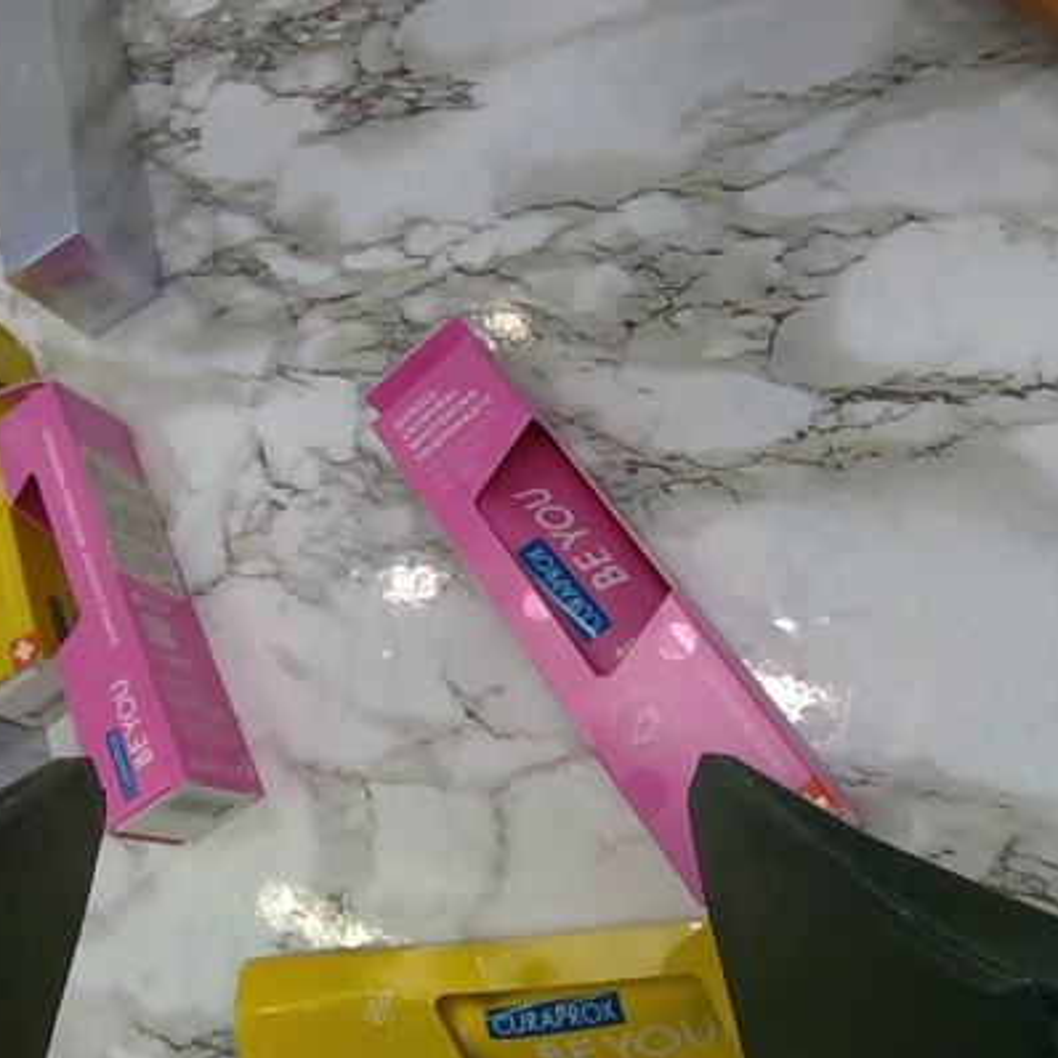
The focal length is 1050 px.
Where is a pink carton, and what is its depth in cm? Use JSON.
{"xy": [652, 684], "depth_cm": 23.7}
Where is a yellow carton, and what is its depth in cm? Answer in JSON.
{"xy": [594, 1011], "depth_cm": 22.8}
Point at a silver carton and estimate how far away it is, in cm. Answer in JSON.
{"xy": [73, 206], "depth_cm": 36.1}
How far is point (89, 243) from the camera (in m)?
0.361
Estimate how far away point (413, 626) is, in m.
0.309
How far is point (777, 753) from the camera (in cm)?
22.0
